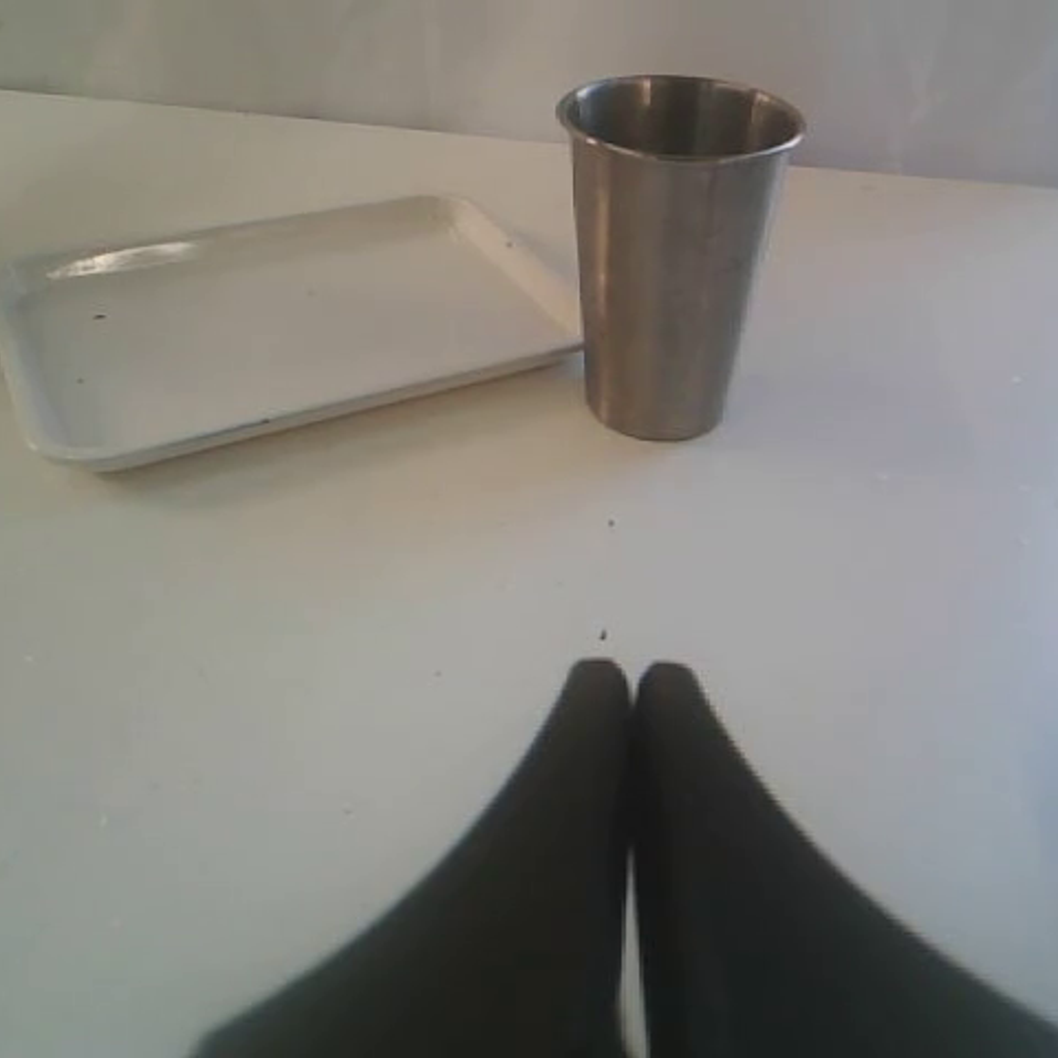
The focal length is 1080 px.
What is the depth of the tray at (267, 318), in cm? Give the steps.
Actual size ≈ 25.0 cm
Edge pixels: (5, 375), (564, 282)
Size in pixels = sqrt((564 - 5)^2 + (375 - 282)^2) = 567 px
Distance = focal length * actual size / size in pixels = 1080 * 25.0 / 567 = 47.6 cm
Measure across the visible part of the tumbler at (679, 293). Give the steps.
Actual size ≈ 14.3 cm
Edge pixels: (679, 76), (679, 439)
Size in pixels = 439 - 76 = 363 px
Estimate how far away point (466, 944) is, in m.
0.07
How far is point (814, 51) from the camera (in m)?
0.69
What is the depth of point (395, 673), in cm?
34.5
